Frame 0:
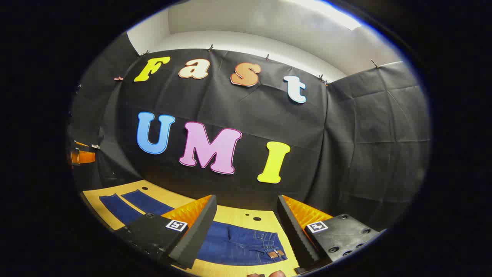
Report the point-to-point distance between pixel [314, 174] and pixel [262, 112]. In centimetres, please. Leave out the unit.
64.5
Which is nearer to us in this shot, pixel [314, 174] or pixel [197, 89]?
pixel [197, 89]
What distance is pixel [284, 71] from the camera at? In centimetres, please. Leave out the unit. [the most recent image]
79.8
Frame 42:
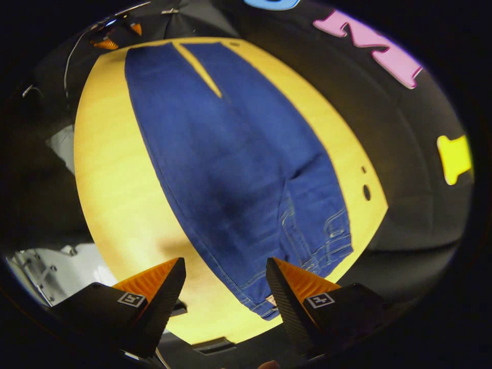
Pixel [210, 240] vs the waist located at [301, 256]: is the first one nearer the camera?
yes
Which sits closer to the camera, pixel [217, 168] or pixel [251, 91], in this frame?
pixel [217, 168]
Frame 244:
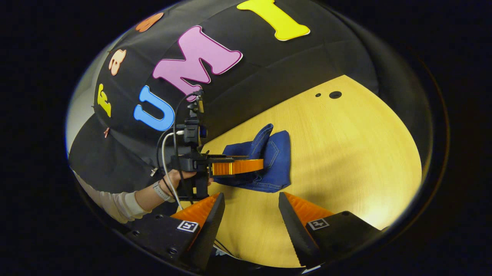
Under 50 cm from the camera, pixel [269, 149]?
yes
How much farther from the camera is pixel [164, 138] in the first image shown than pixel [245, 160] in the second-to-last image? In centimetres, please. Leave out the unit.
40.4
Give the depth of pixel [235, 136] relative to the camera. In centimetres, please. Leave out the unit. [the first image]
72.4
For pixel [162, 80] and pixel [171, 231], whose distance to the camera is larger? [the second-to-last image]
pixel [162, 80]
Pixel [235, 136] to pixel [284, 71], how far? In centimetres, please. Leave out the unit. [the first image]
70.5
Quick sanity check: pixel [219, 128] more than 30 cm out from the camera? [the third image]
yes
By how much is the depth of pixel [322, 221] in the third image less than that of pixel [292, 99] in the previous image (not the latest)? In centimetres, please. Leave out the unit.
33.3
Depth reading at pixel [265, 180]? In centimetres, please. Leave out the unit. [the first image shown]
76.1
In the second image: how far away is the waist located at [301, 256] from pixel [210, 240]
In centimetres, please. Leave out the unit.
16.4
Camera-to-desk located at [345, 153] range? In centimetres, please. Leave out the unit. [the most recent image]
22.7
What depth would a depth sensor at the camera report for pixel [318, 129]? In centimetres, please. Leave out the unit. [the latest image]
33.0
